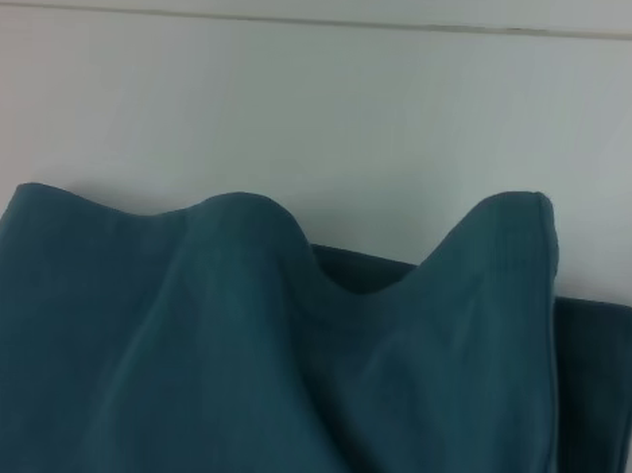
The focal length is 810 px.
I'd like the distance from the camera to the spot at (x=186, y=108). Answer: 36 centimetres
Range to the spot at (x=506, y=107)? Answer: 31 centimetres
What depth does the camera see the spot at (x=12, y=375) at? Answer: 31 centimetres
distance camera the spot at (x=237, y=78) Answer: 36 centimetres
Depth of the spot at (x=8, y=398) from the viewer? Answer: 30 centimetres
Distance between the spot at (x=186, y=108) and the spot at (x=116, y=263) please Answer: 8 centimetres
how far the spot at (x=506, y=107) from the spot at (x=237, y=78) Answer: 12 centimetres
